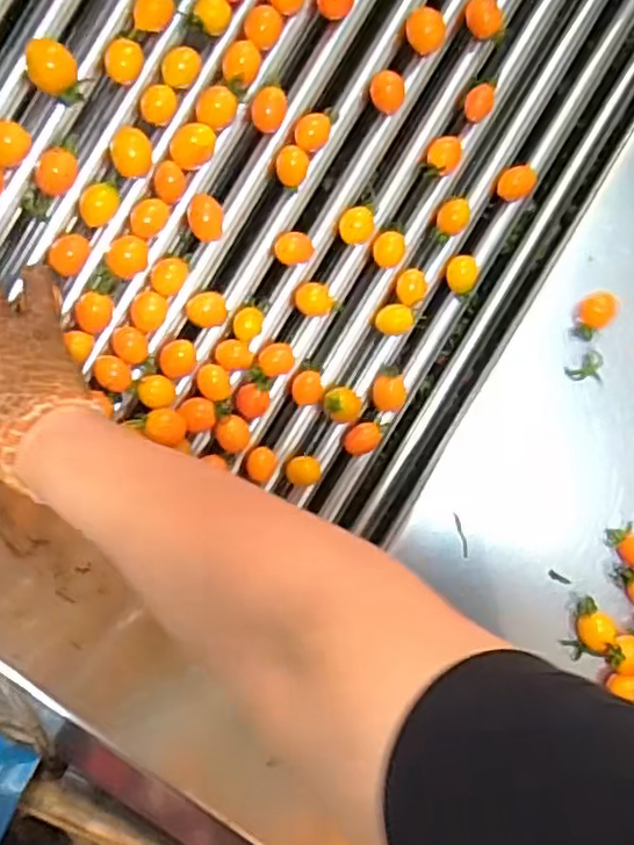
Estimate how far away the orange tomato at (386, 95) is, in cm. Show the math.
Opposite edges: (386, 69), (386, 115)
Real size ≈ 3.3 cm
Size in the image = 115 − 69 = 46 px
Focal length ≈ 740 px
Distance = focal length × real size / size in the image = 740 × 3.3 / 46 = 53.1 cm
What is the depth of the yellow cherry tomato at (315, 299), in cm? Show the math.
Opposite edges: (293, 299), (333, 300)
Real size ≈ 3.0 cm
Size in the image = √((333 − 293)² + (300 − 299)²) = 40 px
Distance = focal length × real size / size in the image = 740 × 3.0 / 40 = 55.5 cm
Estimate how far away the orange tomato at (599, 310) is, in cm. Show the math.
Opposite edges: (575, 310), (618, 310)
Real size ≈ 3.2 cm
Size in the image = 618 − 575 = 43 px
Distance = focal length × real size / size in the image = 740 × 3.2 / 43 = 55.1 cm
